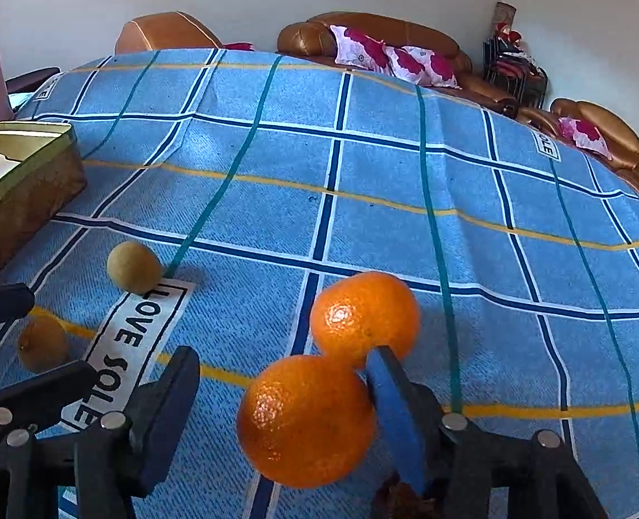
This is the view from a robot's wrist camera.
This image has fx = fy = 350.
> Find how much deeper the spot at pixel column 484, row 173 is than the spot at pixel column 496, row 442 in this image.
219 millimetres
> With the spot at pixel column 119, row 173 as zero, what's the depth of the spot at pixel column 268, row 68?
74 millimetres
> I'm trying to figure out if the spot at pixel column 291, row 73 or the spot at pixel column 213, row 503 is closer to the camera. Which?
the spot at pixel column 213, row 503
